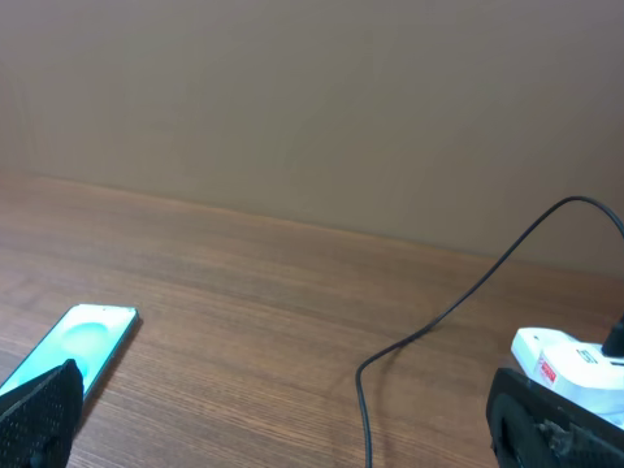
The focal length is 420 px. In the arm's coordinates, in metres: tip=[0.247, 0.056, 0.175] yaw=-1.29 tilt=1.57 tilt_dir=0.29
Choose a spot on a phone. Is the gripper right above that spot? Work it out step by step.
Phone: pixel (86, 337)
Going straight down, the gripper lands: below the image
Gap right in the image ≈ -0.168 m
Gap up in the image ≈ 0.225 m
Image right, in the arm's axes = (cos(yaw), sin(yaw)) = (cos(-1.29), sin(-1.29)) = (0.277, -0.961)
Image up, in the arm's axes = (-sin(yaw), cos(yaw)) = (0.961, 0.277)
Move = gap right × image right + gap up × image up = -0.168 × (0.277, -0.961) + 0.225 × (0.961, 0.277) = (0.170, 0.224) m
Target = tip + move = (0.247, 0.056) + (0.170, 0.224) = (0.417, 0.280) m
Distance to move = √(0.170² + 0.224²) = 0.281 m
Lined up (within 0.02 m)? 0.281 ≥ 0.02, so no
